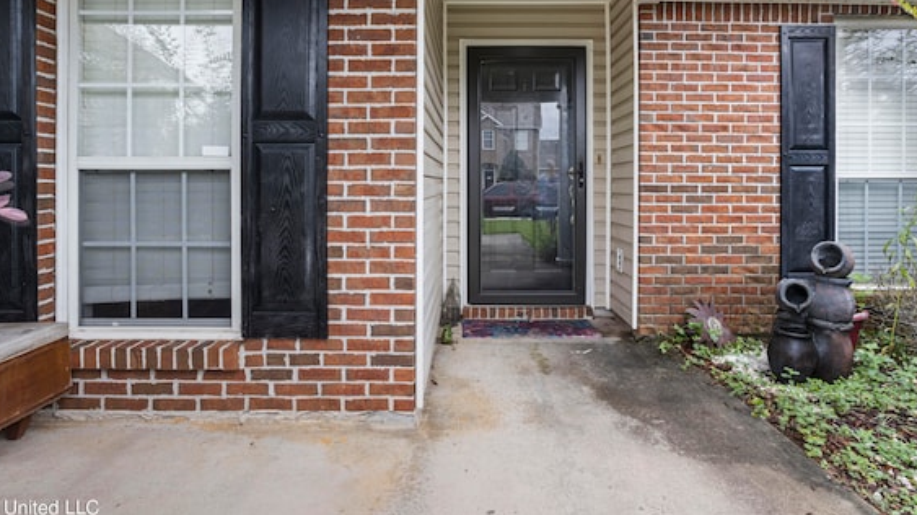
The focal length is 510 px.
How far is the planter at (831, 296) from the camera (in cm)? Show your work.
Edges: (807, 309), (856, 309)
Physical size: about 26.7 cm
Size in pixels = 856 - 807 = 49 px
Depth = focal length * physical size / size in pixels = 510 * 26.7 / 49 = 277.9 cm
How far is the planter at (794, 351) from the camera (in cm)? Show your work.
Edges: (796, 324), (796, 381)
Physical size: about 30.6 cm
Size in pixels = 381 - 324 = 57 px
Depth = focal length * physical size / size in pixels = 510 * 30.6 / 57 = 273.8 cm
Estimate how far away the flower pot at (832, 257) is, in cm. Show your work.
Edges: (809, 259), (854, 259)
Physical size: about 25.2 cm
Size in pixels = 854 - 809 = 45 px
Depth = focal length * physical size / size in pixels = 510 * 25.2 / 45 = 285.6 cm
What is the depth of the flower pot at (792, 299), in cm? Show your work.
Edges: (776, 296), (814, 296)
Physical size: about 20.9 cm
Size in pixels = 814 - 776 = 38 px
Depth = focal length * physical size / size in pixels = 510 * 20.9 / 38 = 280.5 cm
